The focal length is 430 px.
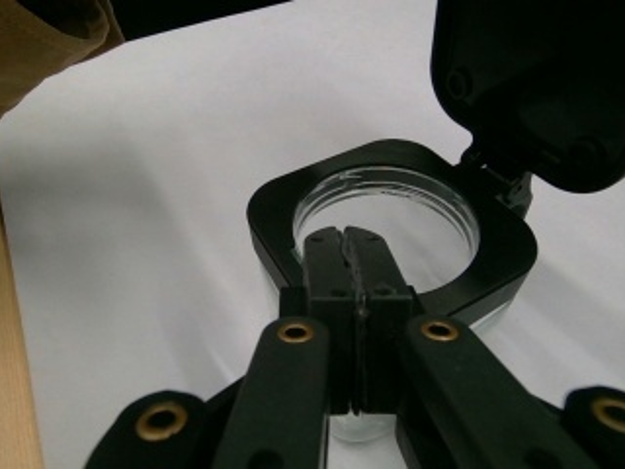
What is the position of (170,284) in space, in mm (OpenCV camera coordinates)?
(-75, 26, 222)

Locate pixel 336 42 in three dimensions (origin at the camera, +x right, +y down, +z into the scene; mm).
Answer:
(24, -190, 417)

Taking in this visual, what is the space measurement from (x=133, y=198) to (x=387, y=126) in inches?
7.27

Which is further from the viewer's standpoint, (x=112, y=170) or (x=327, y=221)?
(x=112, y=170)

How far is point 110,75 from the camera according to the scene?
1.251 feet

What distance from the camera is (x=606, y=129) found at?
118mm

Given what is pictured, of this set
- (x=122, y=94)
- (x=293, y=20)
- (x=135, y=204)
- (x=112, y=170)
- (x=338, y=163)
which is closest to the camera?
(x=338, y=163)

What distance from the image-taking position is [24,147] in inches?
12.13

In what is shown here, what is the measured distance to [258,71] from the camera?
0.379 meters

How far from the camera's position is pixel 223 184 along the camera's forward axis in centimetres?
27.5

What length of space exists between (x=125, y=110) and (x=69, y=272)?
0.544 feet

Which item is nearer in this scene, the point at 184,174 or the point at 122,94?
the point at 184,174

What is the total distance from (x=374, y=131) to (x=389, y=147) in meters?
0.155

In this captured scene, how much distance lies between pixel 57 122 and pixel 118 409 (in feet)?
0.830

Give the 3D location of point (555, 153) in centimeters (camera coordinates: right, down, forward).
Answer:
(7.5, -2.5, 13.2)

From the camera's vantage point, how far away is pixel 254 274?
22.4 cm

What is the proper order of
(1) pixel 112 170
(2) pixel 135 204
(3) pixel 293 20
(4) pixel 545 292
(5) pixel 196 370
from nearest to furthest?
1. (5) pixel 196 370
2. (4) pixel 545 292
3. (2) pixel 135 204
4. (1) pixel 112 170
5. (3) pixel 293 20

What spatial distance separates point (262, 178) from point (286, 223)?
0.148 metres

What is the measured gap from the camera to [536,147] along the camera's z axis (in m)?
0.136

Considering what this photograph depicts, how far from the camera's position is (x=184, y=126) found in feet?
1.056

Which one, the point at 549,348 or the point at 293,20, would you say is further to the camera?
the point at 293,20

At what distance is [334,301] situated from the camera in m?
0.077

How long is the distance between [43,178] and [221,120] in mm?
131
